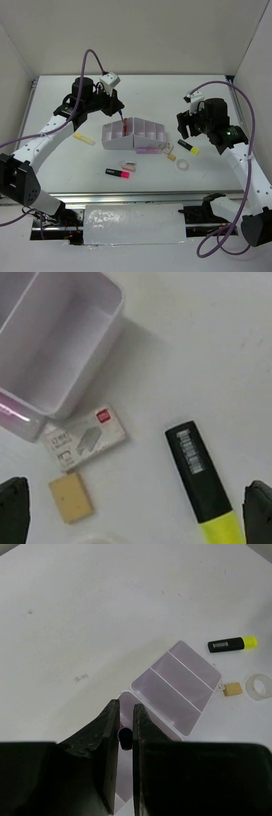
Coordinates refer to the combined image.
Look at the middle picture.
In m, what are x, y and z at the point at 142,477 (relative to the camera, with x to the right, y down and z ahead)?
(0.005, 0.053, 0.361)

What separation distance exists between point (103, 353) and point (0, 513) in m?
0.23

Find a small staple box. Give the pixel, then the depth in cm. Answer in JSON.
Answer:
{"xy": [84, 439], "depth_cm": 34.8}

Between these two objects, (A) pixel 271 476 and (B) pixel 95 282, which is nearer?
(B) pixel 95 282

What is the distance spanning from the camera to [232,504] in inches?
14.18

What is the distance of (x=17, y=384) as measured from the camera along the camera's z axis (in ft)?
1.19

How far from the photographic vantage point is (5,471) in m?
0.36

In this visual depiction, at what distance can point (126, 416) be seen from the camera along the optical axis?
36.5cm

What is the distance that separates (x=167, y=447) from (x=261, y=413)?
3.05 inches

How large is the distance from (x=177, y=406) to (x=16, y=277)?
15.4 cm

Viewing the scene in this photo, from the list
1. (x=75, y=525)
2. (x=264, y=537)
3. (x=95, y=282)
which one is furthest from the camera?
(x=75, y=525)

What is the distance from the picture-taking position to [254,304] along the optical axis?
376 millimetres

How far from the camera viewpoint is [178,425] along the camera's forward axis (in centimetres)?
36.5

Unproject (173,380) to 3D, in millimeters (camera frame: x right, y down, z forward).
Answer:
(29, -21, 369)

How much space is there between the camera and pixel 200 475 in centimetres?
34.8

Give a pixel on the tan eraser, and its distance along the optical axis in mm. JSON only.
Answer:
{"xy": [72, 498], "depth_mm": 347}

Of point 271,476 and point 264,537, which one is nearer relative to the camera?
point 264,537

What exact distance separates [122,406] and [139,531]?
0.310 feet

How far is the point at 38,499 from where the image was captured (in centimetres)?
35.8
